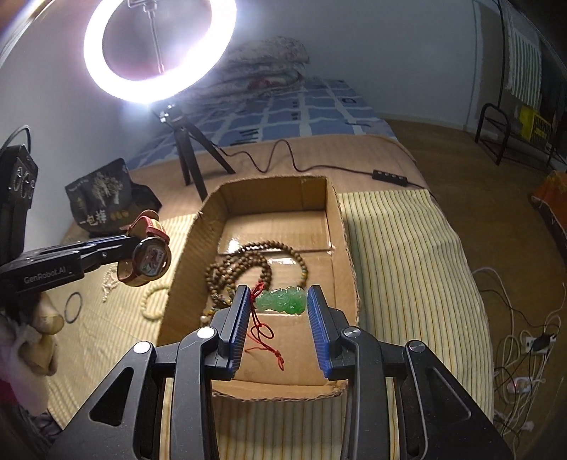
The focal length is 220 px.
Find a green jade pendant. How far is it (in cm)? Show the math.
Pixel: (290, 300)
Edges: (280, 312), (281, 288)
Span in pixels = sqrt((281 - 280)^2 + (312 - 288)^2) = 24 px
True span: about 1.4 cm
Distance from the camera = focal length * true span / span in pixels = 220 * 1.4 / 24 = 12.8 cm
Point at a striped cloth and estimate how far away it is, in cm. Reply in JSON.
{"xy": [418, 289], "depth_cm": 21.6}
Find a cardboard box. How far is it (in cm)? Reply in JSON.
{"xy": [296, 211], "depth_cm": 32.6}
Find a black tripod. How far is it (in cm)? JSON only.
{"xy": [184, 130], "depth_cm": 31.8}
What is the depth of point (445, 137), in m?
1.126
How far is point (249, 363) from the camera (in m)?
0.195
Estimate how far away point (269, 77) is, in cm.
85.3
